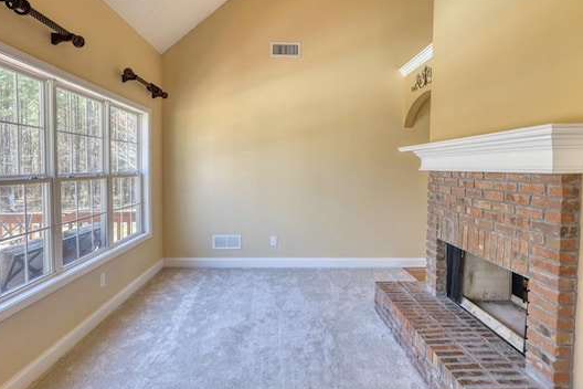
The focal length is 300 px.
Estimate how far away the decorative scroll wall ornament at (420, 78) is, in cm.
361.7
